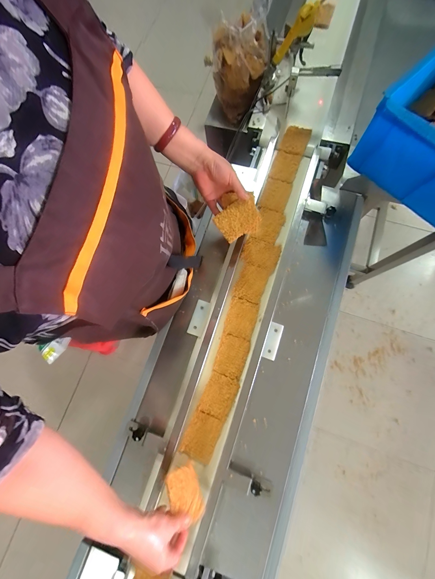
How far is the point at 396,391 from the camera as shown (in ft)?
3.82

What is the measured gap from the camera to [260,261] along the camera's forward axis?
594 millimetres

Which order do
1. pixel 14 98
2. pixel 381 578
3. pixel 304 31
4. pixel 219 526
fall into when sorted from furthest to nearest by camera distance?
pixel 381 578, pixel 304 31, pixel 219 526, pixel 14 98

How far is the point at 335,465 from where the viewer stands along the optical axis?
111.2 centimetres

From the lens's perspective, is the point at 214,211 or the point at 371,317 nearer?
the point at 214,211

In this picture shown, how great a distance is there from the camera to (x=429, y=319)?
50.02 inches

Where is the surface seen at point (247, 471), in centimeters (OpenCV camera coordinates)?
(6.3, 38.5, 50.8)

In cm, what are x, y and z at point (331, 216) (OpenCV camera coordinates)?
(29.0, -18.6, 61.1)

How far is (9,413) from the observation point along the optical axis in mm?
297

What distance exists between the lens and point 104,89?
0.19 m

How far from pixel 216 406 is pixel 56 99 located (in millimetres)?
539

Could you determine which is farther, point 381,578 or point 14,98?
point 381,578

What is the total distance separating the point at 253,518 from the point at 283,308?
433mm

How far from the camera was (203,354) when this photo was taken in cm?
56.1

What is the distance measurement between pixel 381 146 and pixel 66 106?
54.5 cm

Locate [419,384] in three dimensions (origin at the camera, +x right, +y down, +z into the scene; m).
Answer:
(0.980, 0.461, 1.173)

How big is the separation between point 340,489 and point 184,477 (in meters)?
1.01

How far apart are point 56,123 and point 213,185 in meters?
0.36

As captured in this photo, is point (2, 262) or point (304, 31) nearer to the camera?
point (2, 262)

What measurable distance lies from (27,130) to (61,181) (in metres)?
0.03

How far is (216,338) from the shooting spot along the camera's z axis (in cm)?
56.1

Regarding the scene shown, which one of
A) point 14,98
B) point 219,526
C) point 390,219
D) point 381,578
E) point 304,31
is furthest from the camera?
point 390,219

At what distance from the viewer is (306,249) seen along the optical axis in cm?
61.1
